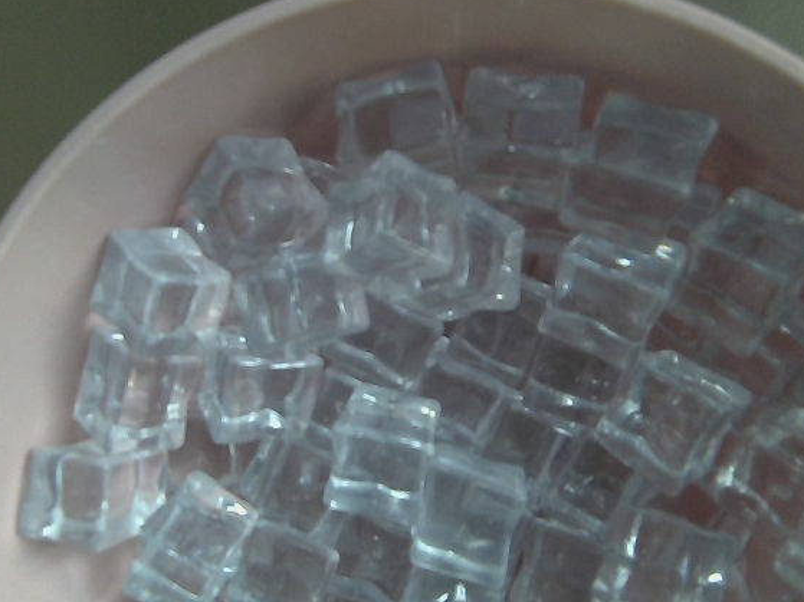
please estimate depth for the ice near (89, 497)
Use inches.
5.7 in
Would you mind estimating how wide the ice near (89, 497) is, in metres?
0.029 m
